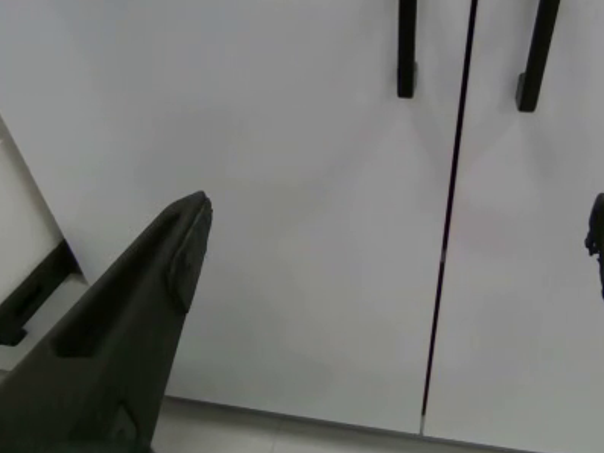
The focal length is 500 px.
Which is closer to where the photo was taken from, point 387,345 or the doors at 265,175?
the doors at 265,175

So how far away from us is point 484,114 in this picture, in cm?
roughly 33.2 centimeters

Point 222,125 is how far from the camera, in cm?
roughly 39.9 centimeters

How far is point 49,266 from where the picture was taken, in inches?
roughly 22.3 inches

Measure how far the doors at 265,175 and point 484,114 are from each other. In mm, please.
roughly 184 millimeters

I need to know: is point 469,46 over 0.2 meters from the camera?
yes

